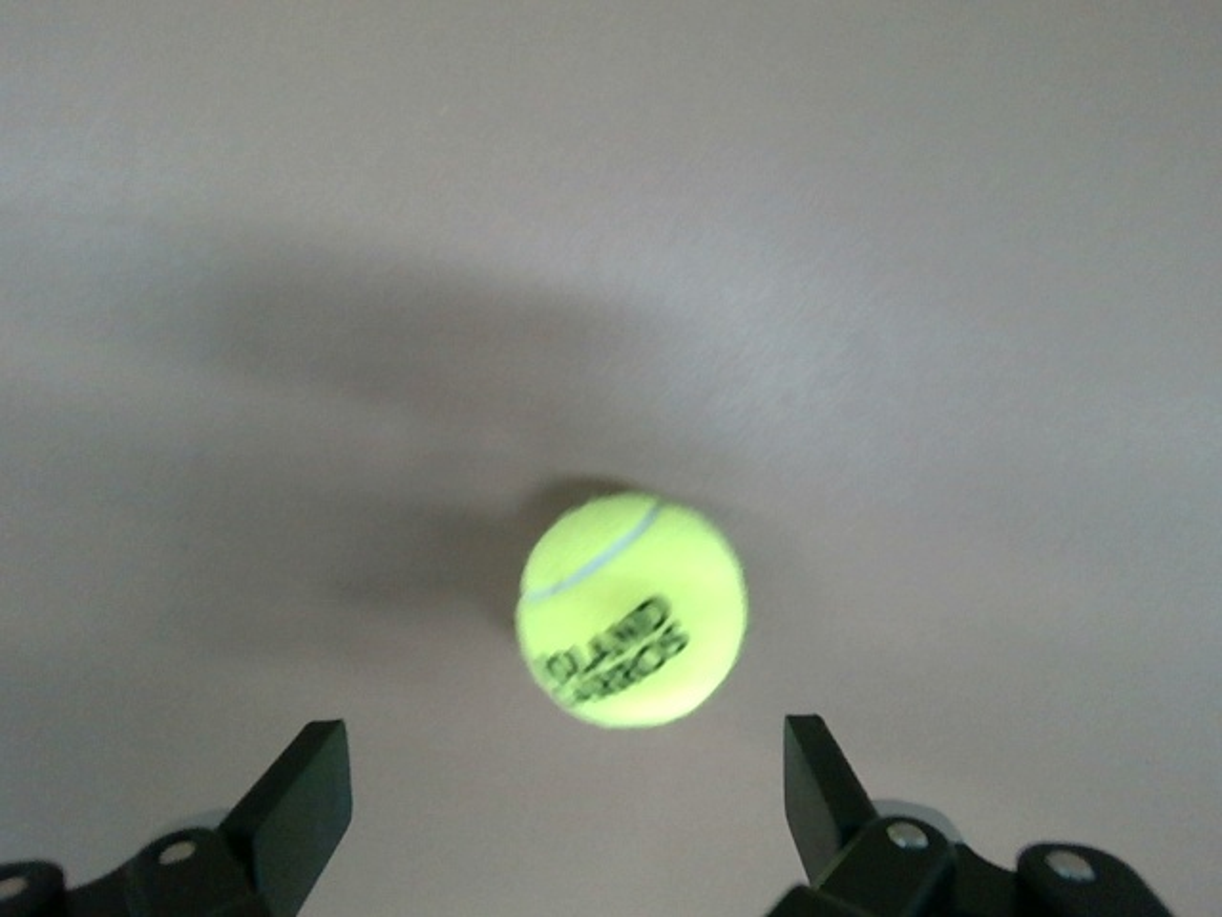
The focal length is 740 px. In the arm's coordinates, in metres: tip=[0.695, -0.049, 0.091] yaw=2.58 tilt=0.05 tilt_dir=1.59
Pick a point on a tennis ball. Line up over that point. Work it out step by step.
Tennis ball: at (634, 591)
Going straight down, the gripper lands at: (570, 664)
Error right in the picture ≈ 0.017 m
Error up in the picture ≈ 0.020 m
Picture right, in the arm's axes = (cos(yaw), sin(yaw)) = (cos(2.58), sin(2.58)) = (-0.846, 0.533)
Picture up, in the arm's axes = (-sin(yaw), cos(yaw)) = (-0.533, -0.846)
Move = error right * picture right + error up * picture up = 0.017 * (-0.846, 0.533) + 0.020 * (-0.533, -0.846) = (-0.025, -0.008) m
Target = tip + move = (0.695, -0.049) + (-0.025, -0.008) = (0.670, -0.057) m
Length of the move = sqrt((-0.025)^2 + (-0.008)^2) = 0.026 m
Lined up already (within 0.02 m)? 0.026 >= 0.02, so no
